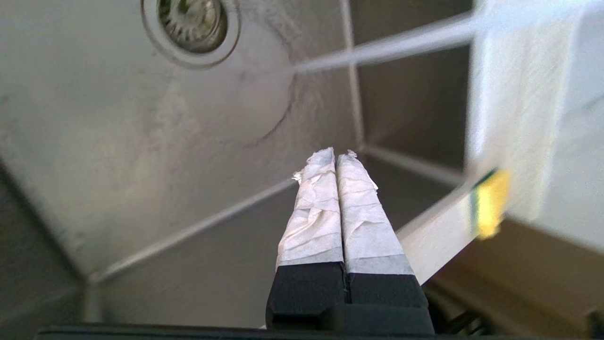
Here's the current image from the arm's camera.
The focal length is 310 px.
| the yellow sponge size along longest axis (cm) | 10.5 |
| sensor-to-drain near column 191, row 26 distance (cm) | 38.4 |
